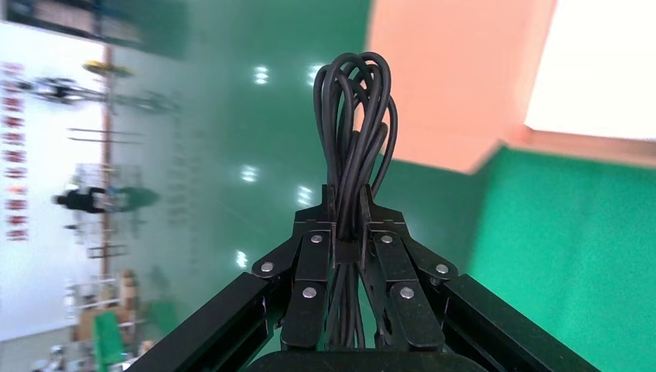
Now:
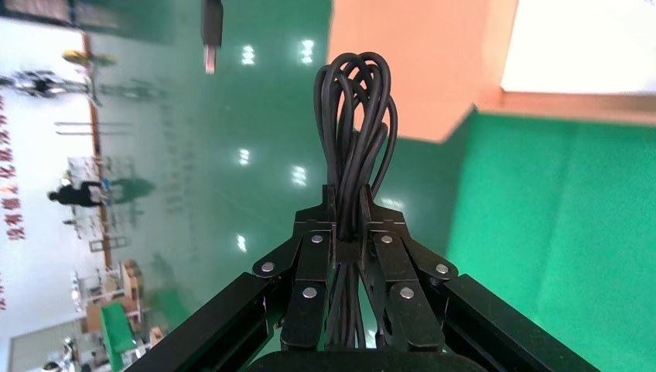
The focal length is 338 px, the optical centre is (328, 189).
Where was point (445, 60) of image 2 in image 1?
[470, 94]
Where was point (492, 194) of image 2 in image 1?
[512, 228]
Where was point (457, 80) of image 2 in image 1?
[481, 114]
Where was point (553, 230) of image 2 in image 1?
[575, 268]
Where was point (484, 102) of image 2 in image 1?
[511, 139]
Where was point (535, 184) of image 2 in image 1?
[558, 220]
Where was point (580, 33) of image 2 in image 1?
[607, 77]
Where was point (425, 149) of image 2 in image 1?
[446, 179]
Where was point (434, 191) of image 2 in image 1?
[452, 221]
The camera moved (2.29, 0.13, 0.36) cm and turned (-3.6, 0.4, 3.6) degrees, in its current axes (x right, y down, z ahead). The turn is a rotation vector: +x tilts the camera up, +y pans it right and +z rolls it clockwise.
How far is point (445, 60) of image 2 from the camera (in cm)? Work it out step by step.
Same point in image 1: (470, 94)
Lens distortion: small
Without the rotation = (470, 94) rotated by (3.6, -0.4, -3.6) degrees = (463, 62)
Parallax in x = 463 - 445 = 18 px
Pixels from centre = 463 - 328 = 135 px
Depth = (focal length * move right - pixels from centre * move ahead) / parallax = (338 * 2.29 - 135 * 0.36) / 18 = (774.02 - 48.6) / 18 = 725.42 / 18 = 40.3 cm
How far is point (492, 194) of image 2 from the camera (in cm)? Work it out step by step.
Same point in image 1: (512, 228)
Lens distortion: small
Without the rotation = (512, 228) rotated by (3.6, -0.4, -3.6) degrees = (510, 195)
Parallax in x = 510 - 492 = 18 px
Pixels from centre = 510 - 328 = 182 px
Depth = (focal length * move right - pixels from centre * move ahead) / parallax = (338 * 2.29 - 182 * 0.36) / 18 = (774.02 - 65.52) / 18 = 708.5 / 18 = 39.4 cm
